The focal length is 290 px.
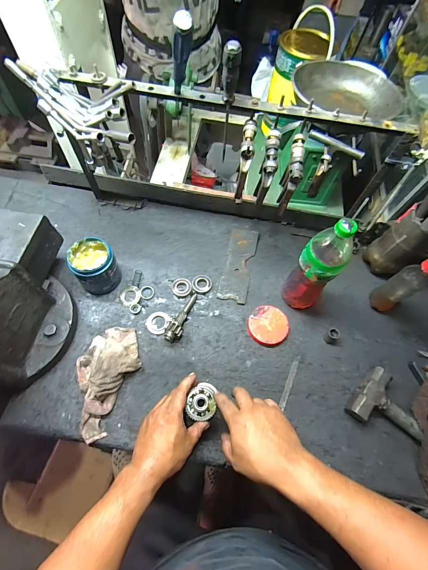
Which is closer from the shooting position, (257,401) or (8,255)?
(257,401)

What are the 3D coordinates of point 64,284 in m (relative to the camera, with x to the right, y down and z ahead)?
(-0.347, -0.001, 0.661)

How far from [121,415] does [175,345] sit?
17.1 cm

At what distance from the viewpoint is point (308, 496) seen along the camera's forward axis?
0.349m

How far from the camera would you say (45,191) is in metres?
0.782

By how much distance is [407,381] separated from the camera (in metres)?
0.616

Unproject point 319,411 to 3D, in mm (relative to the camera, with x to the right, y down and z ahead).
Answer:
(215, 259, 581)

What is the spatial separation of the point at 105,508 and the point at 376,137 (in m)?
1.162

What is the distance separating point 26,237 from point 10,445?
108.5 centimetres

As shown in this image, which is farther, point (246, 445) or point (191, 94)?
point (191, 94)

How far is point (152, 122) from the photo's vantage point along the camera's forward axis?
0.847m

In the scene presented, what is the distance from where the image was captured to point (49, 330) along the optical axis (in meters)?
0.572

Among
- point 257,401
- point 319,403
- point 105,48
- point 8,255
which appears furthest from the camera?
point 105,48

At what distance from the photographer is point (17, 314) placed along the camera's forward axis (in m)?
0.504

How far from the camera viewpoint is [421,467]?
1.719 ft

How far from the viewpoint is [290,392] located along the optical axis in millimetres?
595

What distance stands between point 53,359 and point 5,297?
0.172 m

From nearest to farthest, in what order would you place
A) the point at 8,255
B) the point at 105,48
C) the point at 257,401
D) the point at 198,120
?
the point at 257,401 → the point at 8,255 → the point at 105,48 → the point at 198,120

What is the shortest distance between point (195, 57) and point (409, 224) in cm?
100.5

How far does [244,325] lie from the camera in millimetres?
649

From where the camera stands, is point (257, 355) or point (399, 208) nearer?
point (257, 355)

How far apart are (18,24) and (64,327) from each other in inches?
25.15

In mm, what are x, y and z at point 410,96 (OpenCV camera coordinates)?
(580, -555, 842)
